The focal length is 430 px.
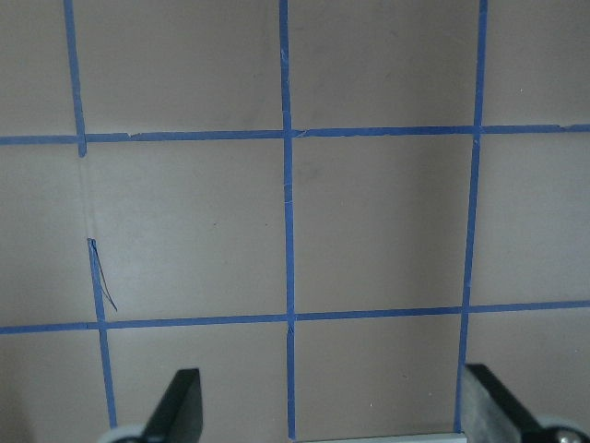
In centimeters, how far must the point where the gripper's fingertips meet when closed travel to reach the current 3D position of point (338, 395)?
47.7

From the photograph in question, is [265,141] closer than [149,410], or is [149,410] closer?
[265,141]

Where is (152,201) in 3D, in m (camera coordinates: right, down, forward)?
(-0.183, -0.021, 0.526)

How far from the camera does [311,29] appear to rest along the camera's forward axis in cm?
49.9

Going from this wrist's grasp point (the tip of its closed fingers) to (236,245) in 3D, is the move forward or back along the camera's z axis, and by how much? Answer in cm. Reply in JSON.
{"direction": "forward", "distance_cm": 38.4}

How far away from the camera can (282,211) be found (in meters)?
0.539

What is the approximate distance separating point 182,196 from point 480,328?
439 mm

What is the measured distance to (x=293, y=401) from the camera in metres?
0.594

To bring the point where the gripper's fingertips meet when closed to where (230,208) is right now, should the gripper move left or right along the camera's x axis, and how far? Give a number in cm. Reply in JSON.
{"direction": "left", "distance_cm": 9.9}

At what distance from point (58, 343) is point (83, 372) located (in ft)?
0.165

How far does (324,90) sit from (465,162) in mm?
201

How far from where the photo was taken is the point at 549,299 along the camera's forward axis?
1.929ft

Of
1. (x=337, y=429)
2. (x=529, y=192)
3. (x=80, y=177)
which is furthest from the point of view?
(x=337, y=429)

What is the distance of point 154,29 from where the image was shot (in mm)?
488

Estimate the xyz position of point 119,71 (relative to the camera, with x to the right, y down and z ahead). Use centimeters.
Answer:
(-21.0, -17.1, 49.4)

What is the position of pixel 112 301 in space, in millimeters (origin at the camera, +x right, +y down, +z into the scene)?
(-241, 106, 548)

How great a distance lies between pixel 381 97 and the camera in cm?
51.9

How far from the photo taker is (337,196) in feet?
1.771

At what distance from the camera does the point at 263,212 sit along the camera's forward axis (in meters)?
0.538

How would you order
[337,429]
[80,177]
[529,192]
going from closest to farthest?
[80,177], [529,192], [337,429]

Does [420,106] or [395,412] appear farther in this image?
[395,412]

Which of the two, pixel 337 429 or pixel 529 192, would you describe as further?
pixel 337 429

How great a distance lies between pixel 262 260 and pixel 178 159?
0.164m

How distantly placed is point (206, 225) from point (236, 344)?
0.167 m

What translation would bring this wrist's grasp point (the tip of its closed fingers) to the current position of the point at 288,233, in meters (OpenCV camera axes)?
(-0.027, -0.042, 0.386)

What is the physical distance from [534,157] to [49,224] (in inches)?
24.26

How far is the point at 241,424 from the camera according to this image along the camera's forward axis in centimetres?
59.5
